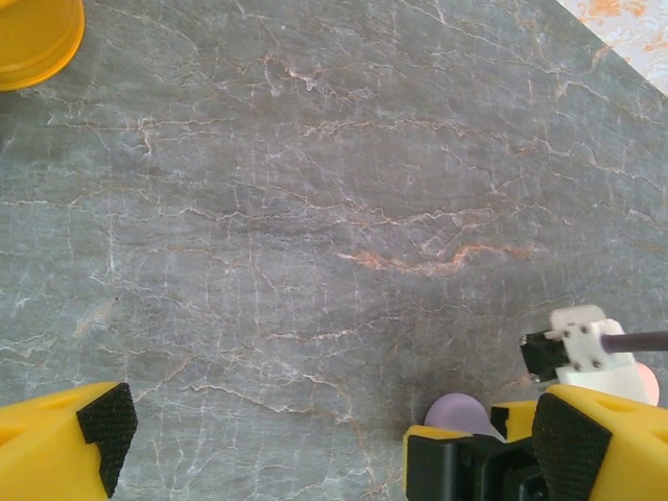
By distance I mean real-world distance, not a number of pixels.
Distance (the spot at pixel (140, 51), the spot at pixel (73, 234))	4 inches
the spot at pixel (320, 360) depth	10 inches
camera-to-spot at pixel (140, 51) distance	9 inches
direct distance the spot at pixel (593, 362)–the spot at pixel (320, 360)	6 inches
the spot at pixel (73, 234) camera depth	8 inches
